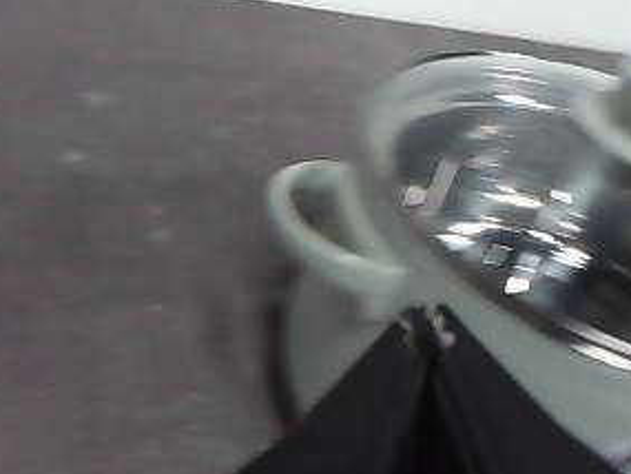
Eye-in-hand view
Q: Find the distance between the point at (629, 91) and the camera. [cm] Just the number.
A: 39
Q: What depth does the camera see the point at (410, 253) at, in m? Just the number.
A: 0.36
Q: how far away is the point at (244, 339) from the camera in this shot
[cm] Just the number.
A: 50
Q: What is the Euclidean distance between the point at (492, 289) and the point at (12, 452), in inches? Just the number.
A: 8
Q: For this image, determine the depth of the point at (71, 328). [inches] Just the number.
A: 19
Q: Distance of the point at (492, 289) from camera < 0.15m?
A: no
